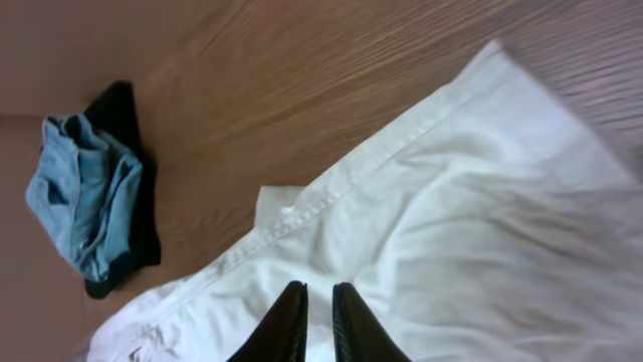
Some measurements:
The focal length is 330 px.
Estimate depth: the surface at column 503, row 85.
A) 32.0 cm B) 21.7 cm C) 47.2 cm D) 14.7 cm
-> B) 21.7 cm
Estimate depth: the surface at column 477, row 183.
A) 22.7 cm B) 13.4 cm
-> A) 22.7 cm
Estimate depth: the surface at column 556, row 125.
A) 2.3 cm B) 9.7 cm C) 4.7 cm D) 19.9 cm
-> D) 19.9 cm
Estimate depth: the surface at column 417, row 291.
A) 40.8 cm B) 25.3 cm
-> B) 25.3 cm
